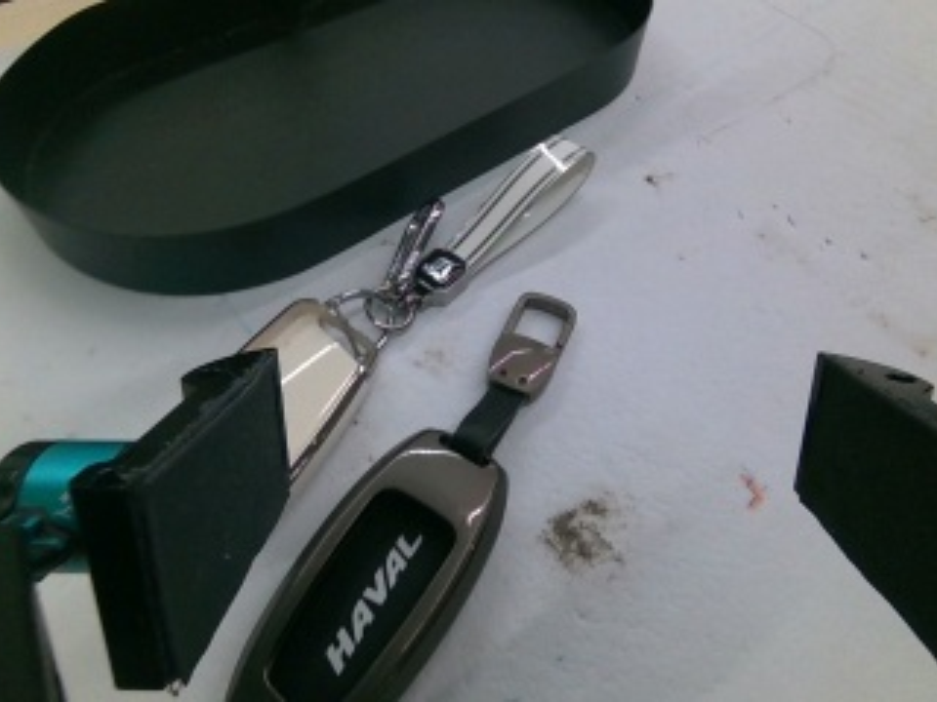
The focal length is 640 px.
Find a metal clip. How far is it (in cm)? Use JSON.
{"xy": [519, 358], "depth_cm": 20.3}
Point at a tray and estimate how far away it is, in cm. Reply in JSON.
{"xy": [215, 136], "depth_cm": 26.6}
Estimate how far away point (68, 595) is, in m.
0.17
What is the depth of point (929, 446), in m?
0.07
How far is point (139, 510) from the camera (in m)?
0.06
